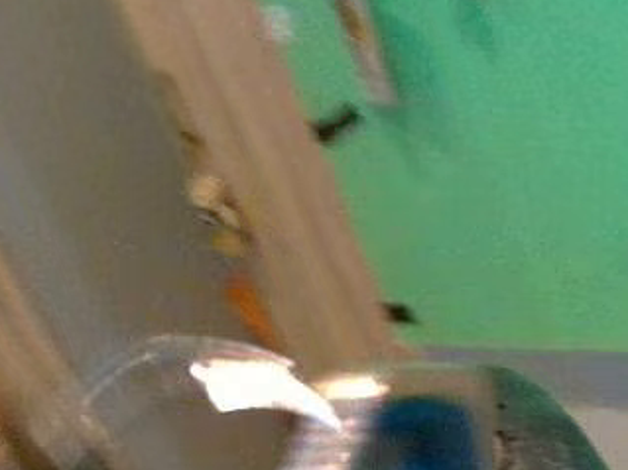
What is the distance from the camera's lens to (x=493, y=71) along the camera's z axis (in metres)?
0.45

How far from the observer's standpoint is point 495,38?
43.8 centimetres

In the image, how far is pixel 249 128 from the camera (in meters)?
0.92

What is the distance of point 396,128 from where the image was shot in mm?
546

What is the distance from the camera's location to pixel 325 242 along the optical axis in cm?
88.0
